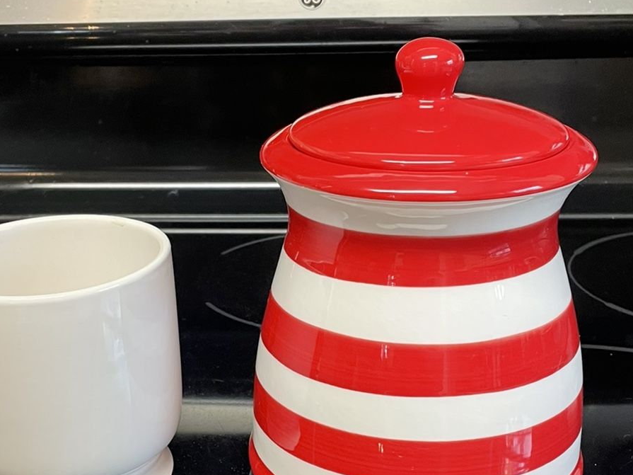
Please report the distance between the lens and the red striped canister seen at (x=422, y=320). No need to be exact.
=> About 23 inches.
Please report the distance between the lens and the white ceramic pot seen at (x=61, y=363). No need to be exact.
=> About 24 inches.
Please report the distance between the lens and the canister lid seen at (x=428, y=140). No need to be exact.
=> About 23 inches.
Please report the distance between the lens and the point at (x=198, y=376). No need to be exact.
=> About 31 inches.
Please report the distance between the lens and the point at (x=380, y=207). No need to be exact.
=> About 22 inches.
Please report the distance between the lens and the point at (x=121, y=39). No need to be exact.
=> About 36 inches.
